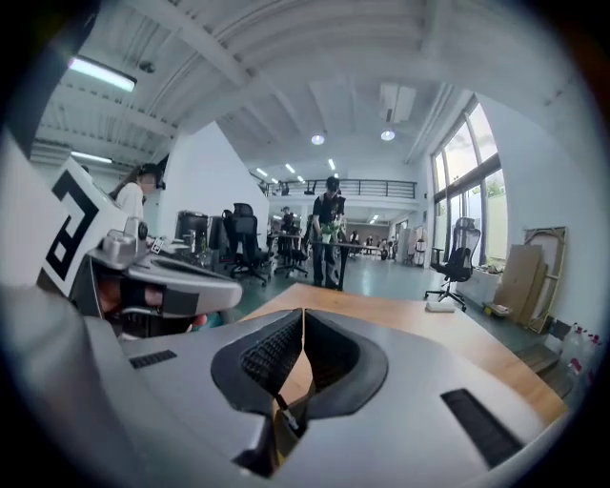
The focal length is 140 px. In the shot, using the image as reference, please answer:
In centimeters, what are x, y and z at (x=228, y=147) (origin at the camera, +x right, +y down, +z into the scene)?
(-214.6, -259.9, 328.6)

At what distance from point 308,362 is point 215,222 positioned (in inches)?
136.52

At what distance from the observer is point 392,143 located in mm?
4723

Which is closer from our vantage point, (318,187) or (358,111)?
(358,111)

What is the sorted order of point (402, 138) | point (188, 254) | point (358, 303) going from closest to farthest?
1. point (358, 303)
2. point (188, 254)
3. point (402, 138)

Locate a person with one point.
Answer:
(329, 207)

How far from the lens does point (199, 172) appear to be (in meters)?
2.486

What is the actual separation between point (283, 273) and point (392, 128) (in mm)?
6082

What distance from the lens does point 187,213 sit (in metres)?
2.158

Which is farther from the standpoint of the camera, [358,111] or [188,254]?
[358,111]

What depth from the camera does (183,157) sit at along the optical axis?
191.7cm

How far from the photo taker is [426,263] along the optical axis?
3.810 meters

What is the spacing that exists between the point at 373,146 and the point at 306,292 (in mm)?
6658

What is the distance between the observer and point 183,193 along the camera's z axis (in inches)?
84.99

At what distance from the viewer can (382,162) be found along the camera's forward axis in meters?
5.341

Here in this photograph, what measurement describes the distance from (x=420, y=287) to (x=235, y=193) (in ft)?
16.279

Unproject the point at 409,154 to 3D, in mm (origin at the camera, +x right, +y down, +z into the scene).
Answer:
(4131, -3423, 4466)

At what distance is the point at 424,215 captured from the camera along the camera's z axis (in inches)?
165.00
